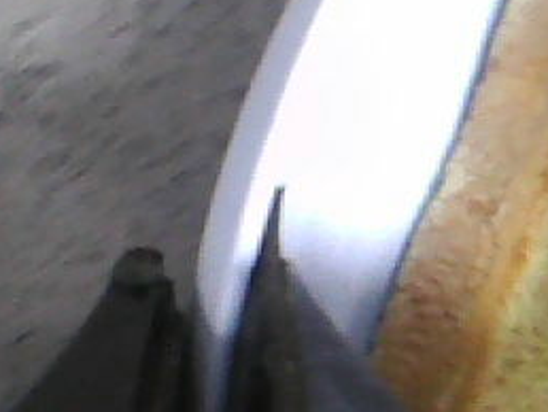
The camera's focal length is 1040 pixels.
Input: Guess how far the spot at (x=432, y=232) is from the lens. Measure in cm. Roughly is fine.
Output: 15
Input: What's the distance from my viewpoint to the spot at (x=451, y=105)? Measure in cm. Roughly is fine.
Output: 15
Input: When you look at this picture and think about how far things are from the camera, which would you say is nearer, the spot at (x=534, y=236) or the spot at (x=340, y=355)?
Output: spot at (x=340, y=355)
